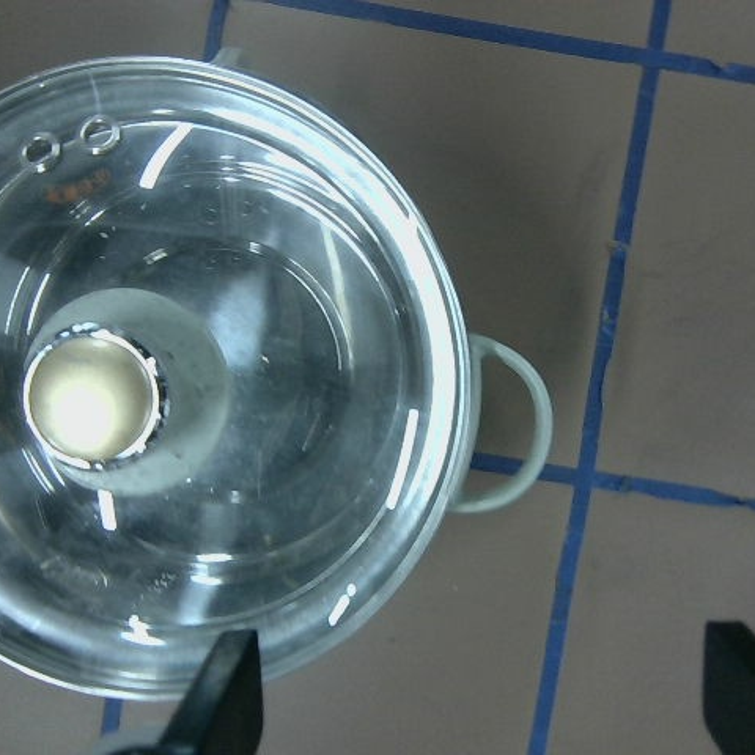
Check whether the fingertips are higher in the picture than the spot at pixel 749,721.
yes
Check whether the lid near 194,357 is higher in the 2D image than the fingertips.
yes
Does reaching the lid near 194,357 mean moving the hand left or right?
left
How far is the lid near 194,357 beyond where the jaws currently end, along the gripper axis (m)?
0.089
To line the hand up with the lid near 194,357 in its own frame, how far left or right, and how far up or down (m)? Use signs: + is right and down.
-0.089, -0.057
